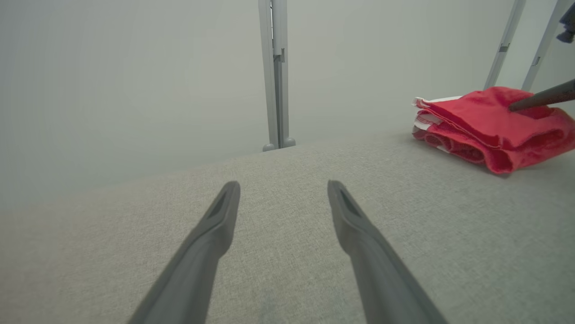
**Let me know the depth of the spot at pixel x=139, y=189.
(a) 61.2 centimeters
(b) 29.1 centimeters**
b

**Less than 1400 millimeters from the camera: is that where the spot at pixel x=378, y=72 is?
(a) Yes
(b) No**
a

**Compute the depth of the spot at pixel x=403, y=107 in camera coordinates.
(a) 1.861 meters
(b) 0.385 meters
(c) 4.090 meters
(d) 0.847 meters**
d

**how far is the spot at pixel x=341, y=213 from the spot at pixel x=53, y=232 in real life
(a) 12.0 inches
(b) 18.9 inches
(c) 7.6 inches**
a

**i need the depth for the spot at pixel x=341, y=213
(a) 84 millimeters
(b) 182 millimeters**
a

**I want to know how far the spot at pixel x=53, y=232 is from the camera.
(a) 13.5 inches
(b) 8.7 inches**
b

